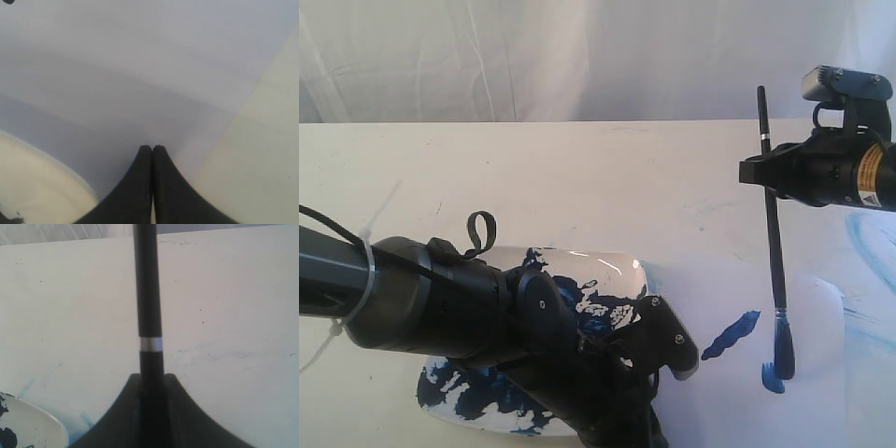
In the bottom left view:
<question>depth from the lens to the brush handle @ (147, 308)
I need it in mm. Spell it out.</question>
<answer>One hundred one millimetres.</answer>
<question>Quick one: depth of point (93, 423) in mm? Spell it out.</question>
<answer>Two hundred ninety-one millimetres.</answer>
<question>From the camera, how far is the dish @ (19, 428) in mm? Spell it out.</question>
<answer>Three hundred six millimetres.</answer>
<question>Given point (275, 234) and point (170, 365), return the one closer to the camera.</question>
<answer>Point (170, 365).</answer>
